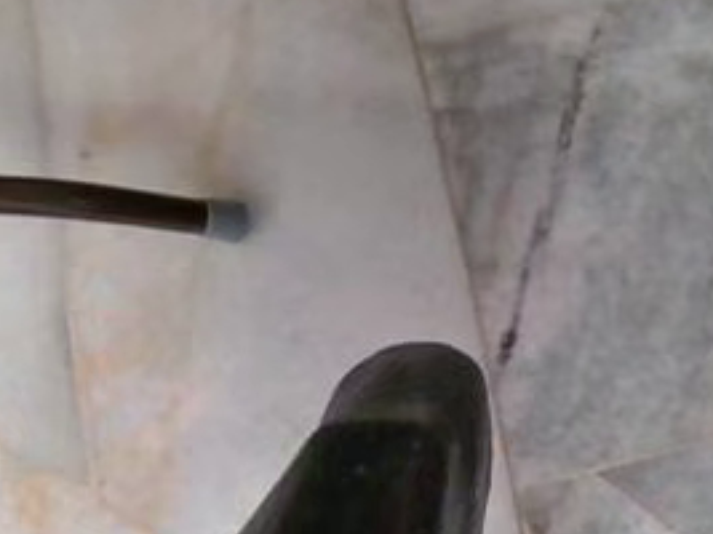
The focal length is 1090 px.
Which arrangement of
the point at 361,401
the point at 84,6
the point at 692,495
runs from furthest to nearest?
the point at 84,6 > the point at 692,495 > the point at 361,401

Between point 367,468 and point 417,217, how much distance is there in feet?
2.074

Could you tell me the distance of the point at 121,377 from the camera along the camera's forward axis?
0.712 meters

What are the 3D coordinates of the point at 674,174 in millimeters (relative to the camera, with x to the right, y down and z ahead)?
(204, -60, 685)

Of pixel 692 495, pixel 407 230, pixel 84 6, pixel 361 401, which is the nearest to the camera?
pixel 361 401

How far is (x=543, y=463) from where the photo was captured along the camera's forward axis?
0.657m

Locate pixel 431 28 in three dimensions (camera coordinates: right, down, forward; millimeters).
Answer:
(52, -154, 732)

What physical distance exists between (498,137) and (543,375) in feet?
0.514

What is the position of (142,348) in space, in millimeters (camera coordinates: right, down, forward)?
(-130, 53, 713)

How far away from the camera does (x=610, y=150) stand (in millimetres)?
695

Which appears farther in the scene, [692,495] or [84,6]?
[84,6]

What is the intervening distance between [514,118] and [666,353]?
0.593 ft

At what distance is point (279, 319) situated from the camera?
27.68 inches

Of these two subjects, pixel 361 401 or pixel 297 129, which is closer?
pixel 361 401

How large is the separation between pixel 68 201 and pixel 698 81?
1.286 ft

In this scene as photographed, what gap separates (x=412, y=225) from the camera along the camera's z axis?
703 millimetres

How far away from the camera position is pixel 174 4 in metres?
0.764

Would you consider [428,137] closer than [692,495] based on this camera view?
No

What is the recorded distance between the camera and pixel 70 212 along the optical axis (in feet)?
2.147

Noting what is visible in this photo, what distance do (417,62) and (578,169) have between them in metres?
0.126

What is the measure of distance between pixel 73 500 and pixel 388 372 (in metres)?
0.646

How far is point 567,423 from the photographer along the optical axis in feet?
2.167

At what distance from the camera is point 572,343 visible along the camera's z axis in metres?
0.671
